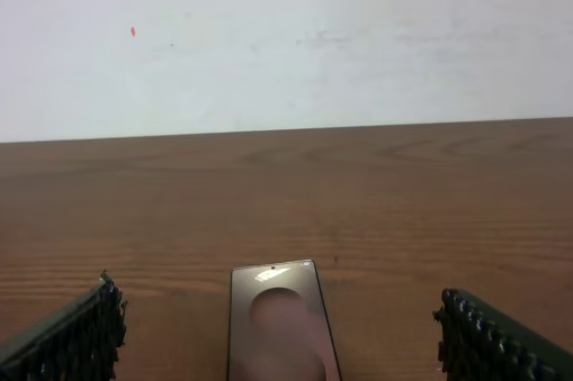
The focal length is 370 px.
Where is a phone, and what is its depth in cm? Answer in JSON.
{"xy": [280, 351], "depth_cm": 27.0}
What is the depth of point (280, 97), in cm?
60.0
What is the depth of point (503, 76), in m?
0.60
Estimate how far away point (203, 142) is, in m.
0.59
